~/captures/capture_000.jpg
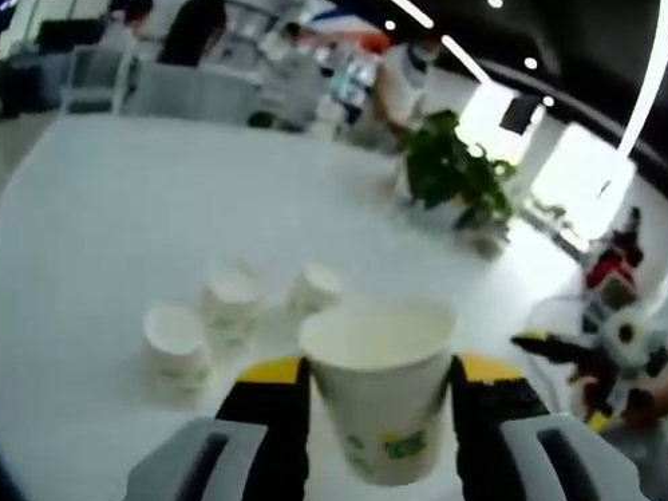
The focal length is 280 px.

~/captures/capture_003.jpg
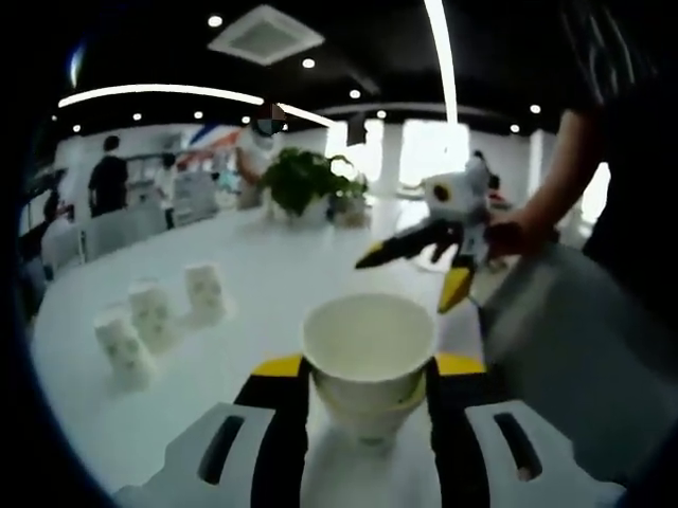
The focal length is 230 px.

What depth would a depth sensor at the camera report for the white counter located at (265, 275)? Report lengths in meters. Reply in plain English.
Close to 0.431 m.
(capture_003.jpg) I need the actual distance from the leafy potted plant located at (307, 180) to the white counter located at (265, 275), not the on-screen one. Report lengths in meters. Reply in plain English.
About 0.418 m.
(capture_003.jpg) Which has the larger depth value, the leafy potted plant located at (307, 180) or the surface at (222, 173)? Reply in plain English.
The surface at (222, 173), I'd say.
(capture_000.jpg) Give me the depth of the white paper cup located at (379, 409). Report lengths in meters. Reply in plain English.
It's roughly 0.090 m from the lens.
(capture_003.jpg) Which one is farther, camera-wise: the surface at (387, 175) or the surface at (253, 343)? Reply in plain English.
The surface at (387, 175) is more distant.
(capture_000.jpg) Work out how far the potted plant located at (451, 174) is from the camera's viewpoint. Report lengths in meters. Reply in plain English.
That's 0.675 m.
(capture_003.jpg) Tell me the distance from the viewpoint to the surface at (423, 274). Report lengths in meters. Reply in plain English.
0.475 m or so.
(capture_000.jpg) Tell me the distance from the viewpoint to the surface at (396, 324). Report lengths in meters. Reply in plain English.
0.106 m.
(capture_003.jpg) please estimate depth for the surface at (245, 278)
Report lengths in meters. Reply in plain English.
It's about 0.408 m away.
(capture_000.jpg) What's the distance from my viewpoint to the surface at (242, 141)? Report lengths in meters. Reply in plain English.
Close to 0.798 m.
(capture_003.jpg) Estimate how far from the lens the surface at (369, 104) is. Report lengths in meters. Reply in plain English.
About 4.258 m from the camera.
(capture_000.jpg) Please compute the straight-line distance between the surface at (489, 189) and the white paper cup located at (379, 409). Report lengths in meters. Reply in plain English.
Just about 0.742 m.
